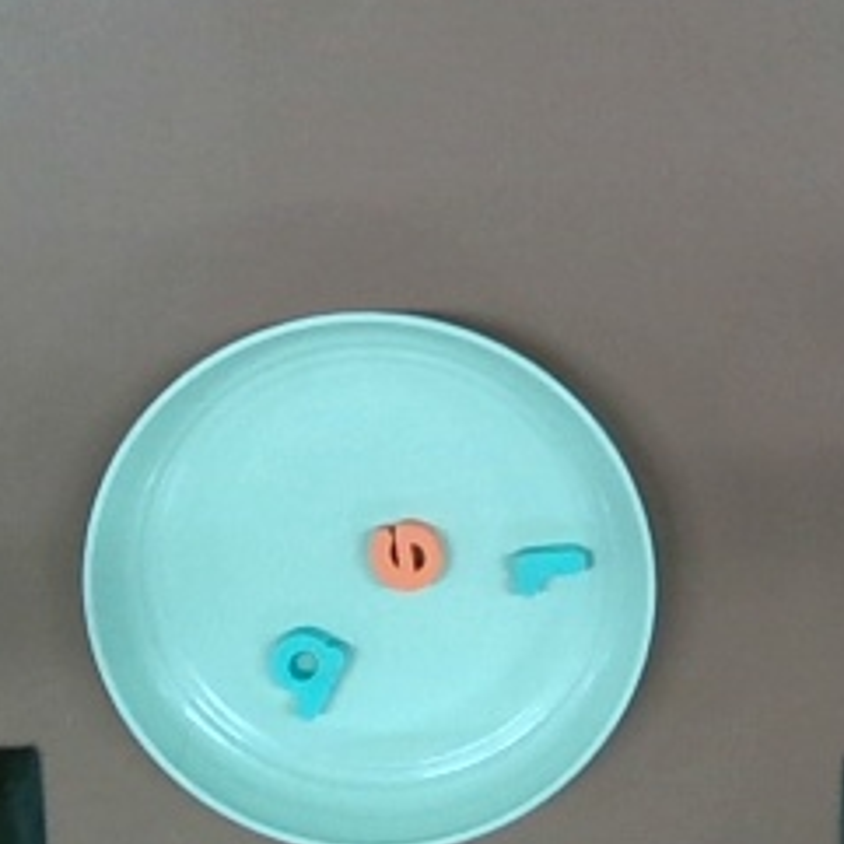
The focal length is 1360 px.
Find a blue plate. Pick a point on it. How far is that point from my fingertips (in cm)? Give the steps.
Where the fingertips would meet: at (455, 786), depth ≈ 16.4 cm
Blue plate: at (344, 709), depth ≈ 49.8 cm
Ahead = object depth - fingertip depth = 49.8 - 16.4 = 33.4 cm
Right of the fingertips ≈ -6.3 cm
Down from the fingertips ≈ 9.3 cm
Distance = sqrt(ahead^2 + right^2 + down^2) = sqrt(33.4^2 + (-6.3)^2 + 9.3^2) = 35.2 cm
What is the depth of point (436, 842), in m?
0.487
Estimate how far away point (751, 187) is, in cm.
47.1
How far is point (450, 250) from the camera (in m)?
0.475
